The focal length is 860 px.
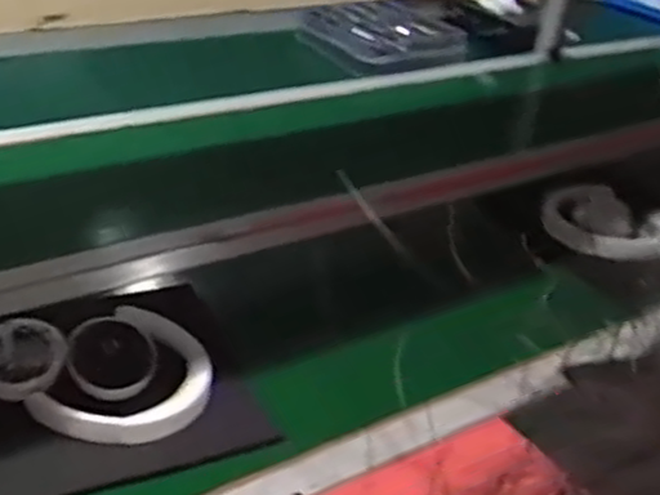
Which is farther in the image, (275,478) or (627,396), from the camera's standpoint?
(627,396)

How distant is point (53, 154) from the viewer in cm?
128.1

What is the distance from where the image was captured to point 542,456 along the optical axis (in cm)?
79.4

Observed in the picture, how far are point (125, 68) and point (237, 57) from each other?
0.850 ft

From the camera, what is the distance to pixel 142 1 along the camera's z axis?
1.514 ft

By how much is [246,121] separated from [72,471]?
47.26 inches

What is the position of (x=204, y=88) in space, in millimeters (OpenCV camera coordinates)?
(-273, -345, 1856)

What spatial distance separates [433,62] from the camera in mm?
1724

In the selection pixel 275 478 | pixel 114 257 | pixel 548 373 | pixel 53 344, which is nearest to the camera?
pixel 275 478

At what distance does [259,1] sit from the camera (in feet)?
1.675

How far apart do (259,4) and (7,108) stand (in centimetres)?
116.9

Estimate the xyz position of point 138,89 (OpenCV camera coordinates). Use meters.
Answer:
(-0.423, -0.349, 1.884)

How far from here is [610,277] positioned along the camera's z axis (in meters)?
1.126

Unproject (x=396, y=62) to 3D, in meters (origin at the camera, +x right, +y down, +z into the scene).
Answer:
(0.128, -0.358, 1.669)

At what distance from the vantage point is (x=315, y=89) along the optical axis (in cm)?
181.7

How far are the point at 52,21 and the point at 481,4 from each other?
5.096ft

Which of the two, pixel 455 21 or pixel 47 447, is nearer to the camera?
pixel 47 447

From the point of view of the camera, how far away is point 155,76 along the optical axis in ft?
6.099

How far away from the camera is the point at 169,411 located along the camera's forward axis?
71.5cm

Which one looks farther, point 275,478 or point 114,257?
point 114,257

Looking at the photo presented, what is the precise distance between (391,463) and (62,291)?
49.2 cm

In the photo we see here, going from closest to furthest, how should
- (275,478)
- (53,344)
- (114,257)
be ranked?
1. (275,478)
2. (53,344)
3. (114,257)

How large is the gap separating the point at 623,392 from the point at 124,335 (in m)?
0.485
